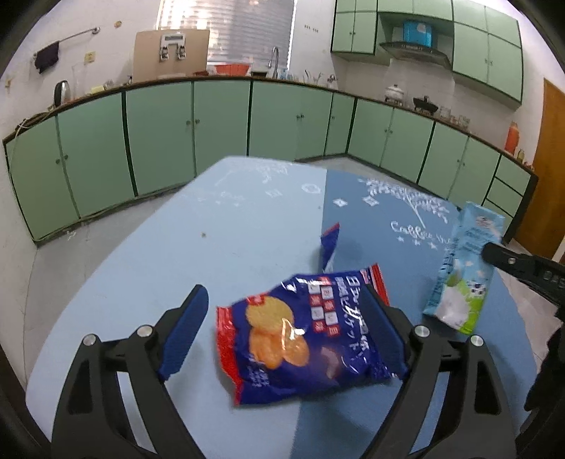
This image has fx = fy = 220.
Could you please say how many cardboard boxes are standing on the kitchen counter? There is one cardboard box on the counter.
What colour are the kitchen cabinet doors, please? Pale green
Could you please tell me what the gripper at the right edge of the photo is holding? A blue and green package
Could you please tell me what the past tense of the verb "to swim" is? The past tense of "to swim" is "swam".
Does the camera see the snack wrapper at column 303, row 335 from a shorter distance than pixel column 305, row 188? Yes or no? yes
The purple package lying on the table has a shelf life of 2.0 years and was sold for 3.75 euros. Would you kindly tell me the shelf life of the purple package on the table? Its shelf life is 2.0 years.
